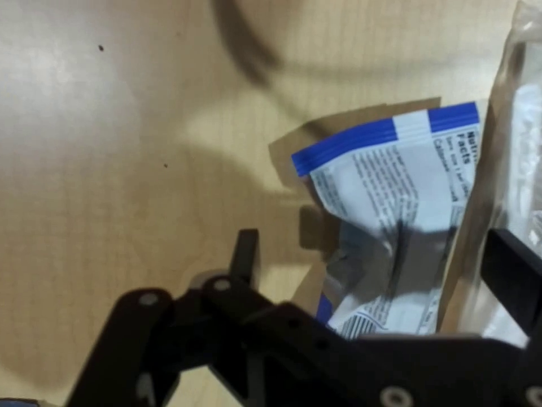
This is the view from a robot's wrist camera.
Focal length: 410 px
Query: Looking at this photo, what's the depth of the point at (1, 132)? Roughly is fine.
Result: The z-distance from the camera to the point at (1, 132) is 0.19m.
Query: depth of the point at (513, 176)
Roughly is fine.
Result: As far as I can tell, the point at (513, 176) is 0.16m from the camera.
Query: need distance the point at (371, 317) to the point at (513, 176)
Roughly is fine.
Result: Measured in 3D, the distance from the point at (371, 317) to the point at (513, 176) is 0.08m.
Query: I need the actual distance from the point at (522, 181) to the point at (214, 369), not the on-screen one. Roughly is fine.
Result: The distance of the point at (522, 181) from the point at (214, 369) is about 0.14m.
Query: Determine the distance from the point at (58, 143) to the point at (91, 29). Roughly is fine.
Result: Straight-line distance, the point at (58, 143) to the point at (91, 29): 0.05m.
